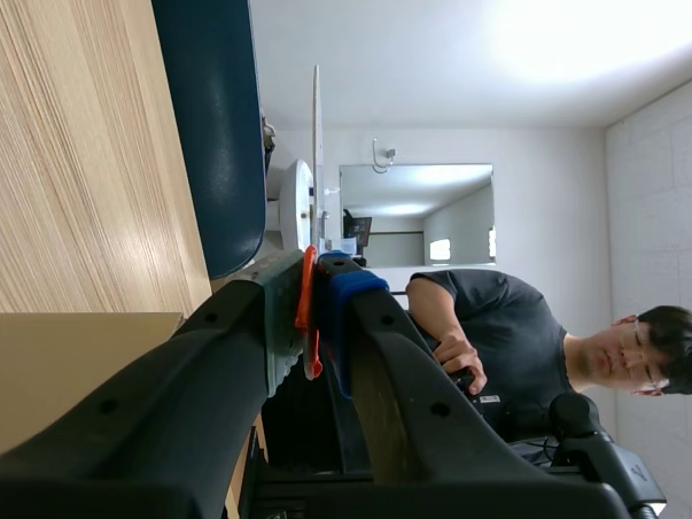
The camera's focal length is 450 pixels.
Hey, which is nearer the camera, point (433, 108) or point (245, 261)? Point (245, 261)
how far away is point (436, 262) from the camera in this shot 2.88 m
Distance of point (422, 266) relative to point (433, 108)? 0.97 m
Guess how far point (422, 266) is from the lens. 2.85 m
